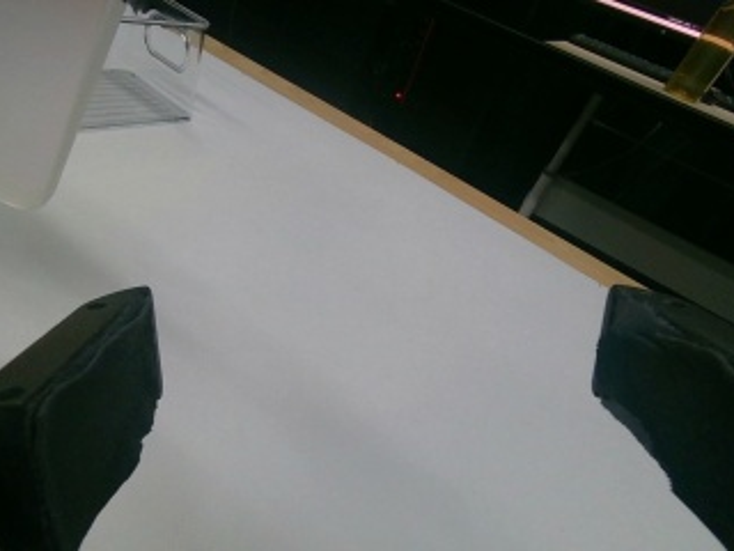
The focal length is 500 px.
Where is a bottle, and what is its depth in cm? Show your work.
Location: (728, 28)
Edges: (701, 36), (731, 57)
Apparent size = √((731 - 701)² + (57 - 36)²) = 37 px
True size ≈ 7.1 cm
Depth = focal length · true size / apparent size = 500 · 7.1 / 37 = 95.9 cm
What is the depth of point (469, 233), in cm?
39.2
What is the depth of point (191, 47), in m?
0.374
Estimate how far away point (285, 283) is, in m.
0.271
